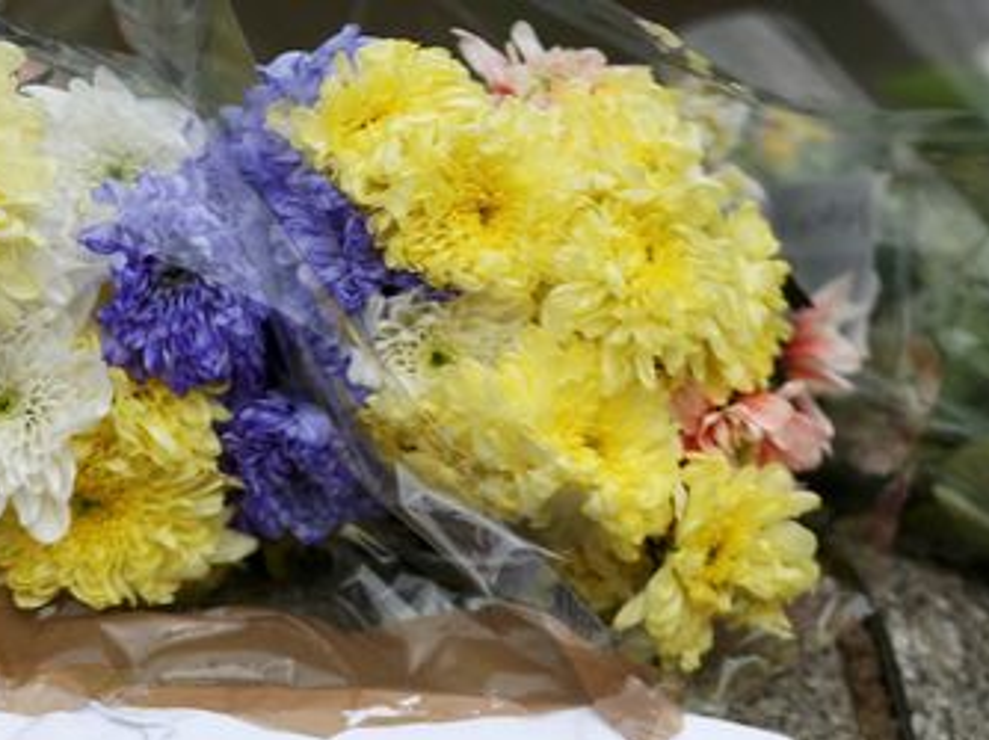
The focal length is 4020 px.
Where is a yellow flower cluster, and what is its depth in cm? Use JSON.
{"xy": [570, 327], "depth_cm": 96.3}
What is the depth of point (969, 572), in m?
1.05
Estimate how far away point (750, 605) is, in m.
0.99
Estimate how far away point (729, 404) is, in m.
0.99
